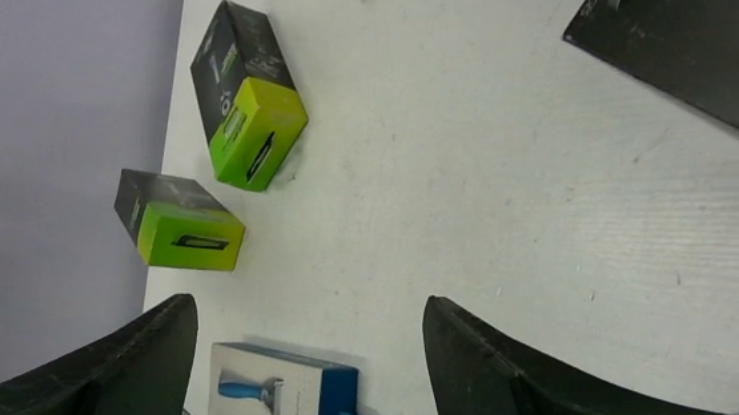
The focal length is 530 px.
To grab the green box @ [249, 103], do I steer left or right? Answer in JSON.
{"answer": "left"}
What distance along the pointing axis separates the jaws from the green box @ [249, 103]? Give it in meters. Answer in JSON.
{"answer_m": 0.315}
